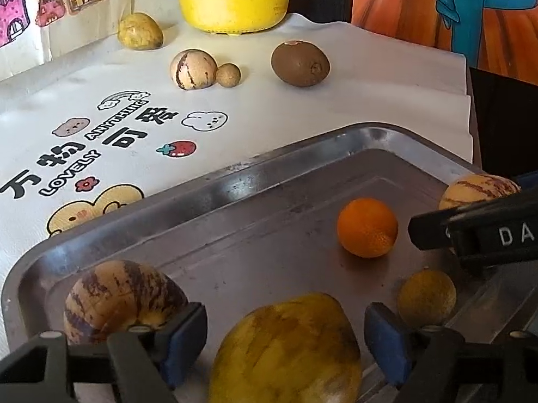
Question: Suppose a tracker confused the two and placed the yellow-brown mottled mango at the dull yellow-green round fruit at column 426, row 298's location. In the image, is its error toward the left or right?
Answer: Right

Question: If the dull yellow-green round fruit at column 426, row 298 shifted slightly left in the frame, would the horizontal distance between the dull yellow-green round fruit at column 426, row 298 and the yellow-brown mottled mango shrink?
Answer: Yes

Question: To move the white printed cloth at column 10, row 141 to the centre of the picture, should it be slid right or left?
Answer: Right

